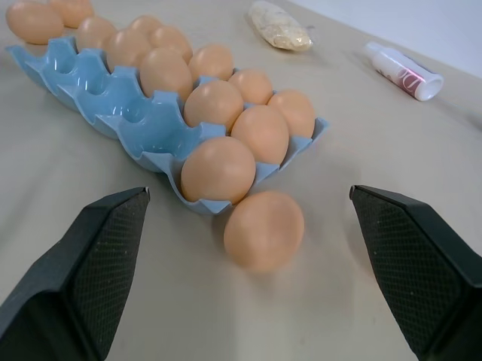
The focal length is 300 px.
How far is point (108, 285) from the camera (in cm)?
6.9
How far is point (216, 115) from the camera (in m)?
0.21
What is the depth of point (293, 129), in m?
0.23
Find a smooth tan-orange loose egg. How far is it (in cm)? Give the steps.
Position in the image: (263, 229)
Edge pixels: (231, 214), (298, 247)
Span in pixels = sqrt((298 - 231)**2 + (247 - 214)**2) = 75 px
Actual span ~ 3.8 cm
Depth = focal length * actual span / span in pixels = 300 * 3.8 / 75 = 15.2 cm
